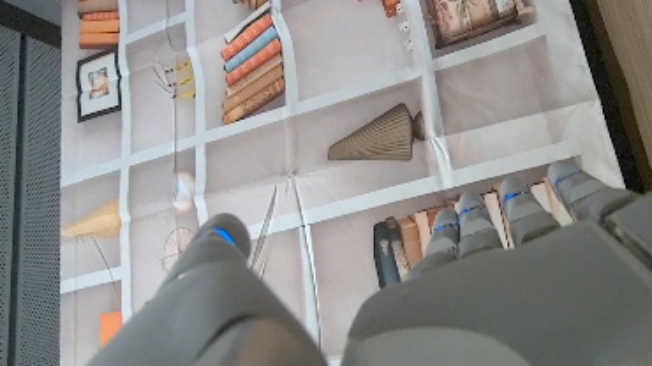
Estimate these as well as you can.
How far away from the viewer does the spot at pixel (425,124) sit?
Somewhere near 474 millimeters.
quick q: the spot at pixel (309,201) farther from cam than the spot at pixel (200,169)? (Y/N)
N
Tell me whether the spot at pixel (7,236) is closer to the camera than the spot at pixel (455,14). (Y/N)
N
